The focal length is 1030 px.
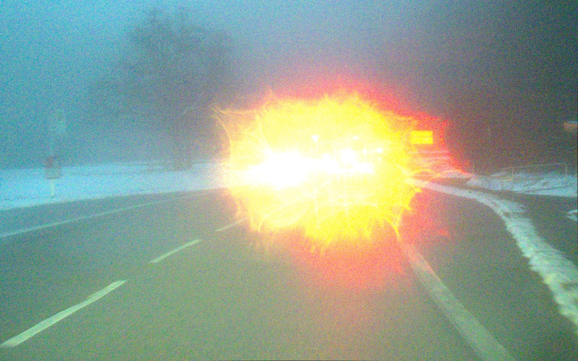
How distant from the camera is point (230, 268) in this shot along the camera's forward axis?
44.6ft

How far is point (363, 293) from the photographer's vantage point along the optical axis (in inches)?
466

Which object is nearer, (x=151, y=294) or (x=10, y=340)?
(x=10, y=340)

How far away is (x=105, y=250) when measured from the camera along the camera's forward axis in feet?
50.9

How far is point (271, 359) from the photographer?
25.3ft

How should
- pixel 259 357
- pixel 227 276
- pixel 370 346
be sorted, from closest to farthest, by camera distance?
pixel 259 357
pixel 370 346
pixel 227 276

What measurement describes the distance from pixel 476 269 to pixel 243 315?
5.97 m

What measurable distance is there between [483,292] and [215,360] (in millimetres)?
5548

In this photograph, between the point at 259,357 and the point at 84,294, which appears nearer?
the point at 259,357

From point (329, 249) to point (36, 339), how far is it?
919cm

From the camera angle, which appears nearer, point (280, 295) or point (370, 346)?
point (370, 346)

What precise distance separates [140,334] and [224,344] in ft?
2.55

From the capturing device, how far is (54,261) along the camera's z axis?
1383 cm

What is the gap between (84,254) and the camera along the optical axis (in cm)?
1509

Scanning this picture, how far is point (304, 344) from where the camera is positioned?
27.5 ft

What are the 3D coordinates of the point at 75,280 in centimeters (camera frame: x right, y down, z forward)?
(-244, 119, 1191)

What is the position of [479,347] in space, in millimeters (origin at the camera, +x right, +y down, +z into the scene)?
(1589, 1400, 8522)

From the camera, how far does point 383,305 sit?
1081 cm

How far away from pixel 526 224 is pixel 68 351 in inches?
657

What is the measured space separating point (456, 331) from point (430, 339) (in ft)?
1.27

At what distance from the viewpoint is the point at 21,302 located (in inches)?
397

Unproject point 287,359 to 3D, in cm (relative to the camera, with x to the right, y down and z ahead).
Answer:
(0, 137, 778)

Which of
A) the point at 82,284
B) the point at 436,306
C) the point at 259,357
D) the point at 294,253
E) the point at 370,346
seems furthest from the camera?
the point at 294,253
